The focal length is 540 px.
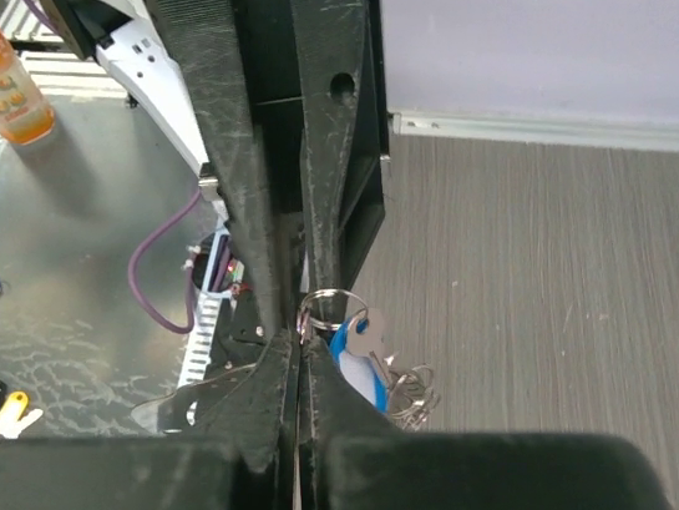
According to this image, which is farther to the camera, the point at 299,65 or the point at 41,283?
the point at 41,283

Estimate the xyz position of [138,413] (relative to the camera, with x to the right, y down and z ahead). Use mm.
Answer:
(-217, 171, 565)

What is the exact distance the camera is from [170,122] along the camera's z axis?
487mm

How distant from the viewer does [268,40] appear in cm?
17.1

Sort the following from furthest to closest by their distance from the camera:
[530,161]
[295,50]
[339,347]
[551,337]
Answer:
[530,161], [551,337], [295,50], [339,347]

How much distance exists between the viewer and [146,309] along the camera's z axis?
0.622m

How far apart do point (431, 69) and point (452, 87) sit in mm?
46

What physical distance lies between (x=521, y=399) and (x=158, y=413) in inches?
15.23

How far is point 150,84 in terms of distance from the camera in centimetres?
48.5

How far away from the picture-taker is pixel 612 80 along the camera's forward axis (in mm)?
739

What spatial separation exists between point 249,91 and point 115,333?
20.41 inches

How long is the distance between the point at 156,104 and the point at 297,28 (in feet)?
1.206

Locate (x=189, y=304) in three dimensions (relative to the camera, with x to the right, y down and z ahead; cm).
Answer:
(-17.6, 5.9, 62.5)

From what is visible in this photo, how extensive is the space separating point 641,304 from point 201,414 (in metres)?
0.504

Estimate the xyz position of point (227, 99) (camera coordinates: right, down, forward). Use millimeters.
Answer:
(-34, -47, 163)

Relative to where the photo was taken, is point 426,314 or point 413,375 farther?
point 426,314

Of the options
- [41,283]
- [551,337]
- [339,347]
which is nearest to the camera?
[339,347]

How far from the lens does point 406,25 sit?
0.701m

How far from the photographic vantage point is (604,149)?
0.728 meters

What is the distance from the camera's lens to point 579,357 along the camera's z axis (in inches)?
23.30

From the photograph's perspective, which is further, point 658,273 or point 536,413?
point 658,273

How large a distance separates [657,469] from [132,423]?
53.8 centimetres

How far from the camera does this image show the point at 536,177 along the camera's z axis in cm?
70.8
